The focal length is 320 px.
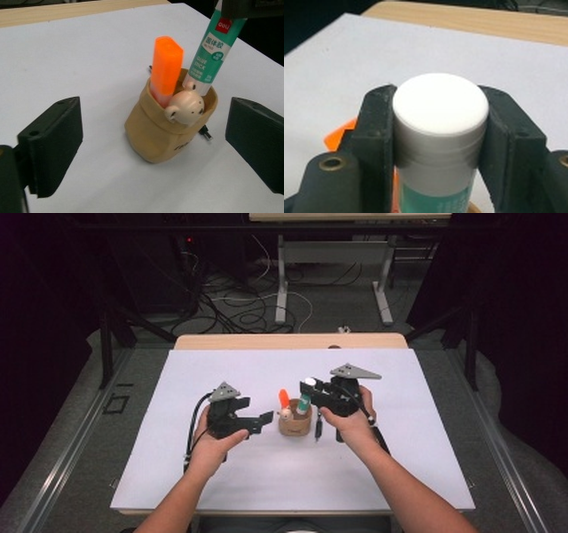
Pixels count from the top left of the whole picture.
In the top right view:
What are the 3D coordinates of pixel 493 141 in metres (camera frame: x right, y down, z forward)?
(0.017, 0.009, 0.085)

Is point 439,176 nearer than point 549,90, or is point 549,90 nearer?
point 439,176

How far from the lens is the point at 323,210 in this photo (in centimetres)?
5.5

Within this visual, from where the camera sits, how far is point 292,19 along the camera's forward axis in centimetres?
131.9

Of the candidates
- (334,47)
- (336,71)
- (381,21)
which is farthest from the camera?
(381,21)

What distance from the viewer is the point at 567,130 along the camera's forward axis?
0.926ft

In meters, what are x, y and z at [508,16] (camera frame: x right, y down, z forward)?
(0.122, -0.134, 0.480)

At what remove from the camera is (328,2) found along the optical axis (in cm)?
148.6

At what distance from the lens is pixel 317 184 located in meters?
0.063

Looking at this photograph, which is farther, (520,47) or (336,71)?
(336,71)

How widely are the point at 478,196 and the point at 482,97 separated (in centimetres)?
17.9

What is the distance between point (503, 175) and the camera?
0.078 meters

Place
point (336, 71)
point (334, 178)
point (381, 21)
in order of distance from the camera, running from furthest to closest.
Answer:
point (381, 21), point (336, 71), point (334, 178)

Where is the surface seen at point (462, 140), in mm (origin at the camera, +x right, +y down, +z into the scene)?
(10, 9, 86)

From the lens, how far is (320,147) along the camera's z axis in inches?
13.16

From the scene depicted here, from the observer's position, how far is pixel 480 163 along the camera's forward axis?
9.6cm

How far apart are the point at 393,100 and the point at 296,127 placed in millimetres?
312

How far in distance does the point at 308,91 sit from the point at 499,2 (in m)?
1.485

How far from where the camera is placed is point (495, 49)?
39.3 cm

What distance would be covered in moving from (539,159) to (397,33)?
1.405ft

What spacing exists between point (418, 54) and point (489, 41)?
9.2 centimetres

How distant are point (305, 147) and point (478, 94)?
289 mm

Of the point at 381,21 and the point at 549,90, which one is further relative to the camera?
the point at 381,21
